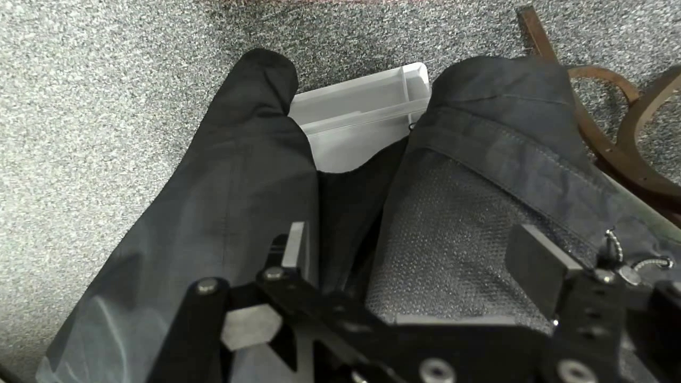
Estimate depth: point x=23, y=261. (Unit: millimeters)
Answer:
Depth: 1379 mm.
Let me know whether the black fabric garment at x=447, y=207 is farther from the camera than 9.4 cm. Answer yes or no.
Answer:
Yes.
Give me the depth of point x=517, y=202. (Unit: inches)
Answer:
Maybe 8.9 in.
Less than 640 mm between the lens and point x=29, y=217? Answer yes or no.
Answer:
No.
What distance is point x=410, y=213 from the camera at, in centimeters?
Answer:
23.8 cm.
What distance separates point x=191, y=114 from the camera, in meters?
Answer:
Its depth is about 0.974 m.
